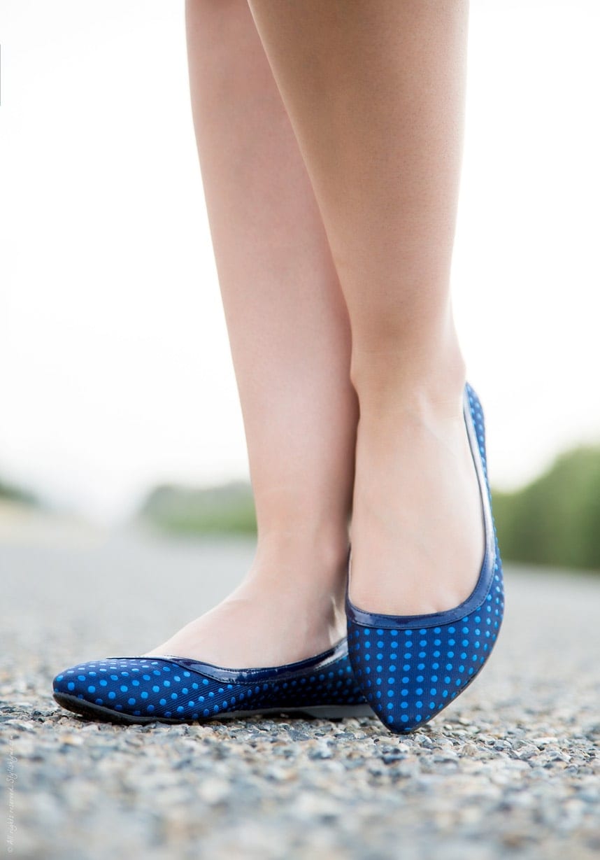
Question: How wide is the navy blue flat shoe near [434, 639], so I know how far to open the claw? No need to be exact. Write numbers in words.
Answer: Nine centimetres.

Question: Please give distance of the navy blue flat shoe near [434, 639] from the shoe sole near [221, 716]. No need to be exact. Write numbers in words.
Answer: Fourteen centimetres.

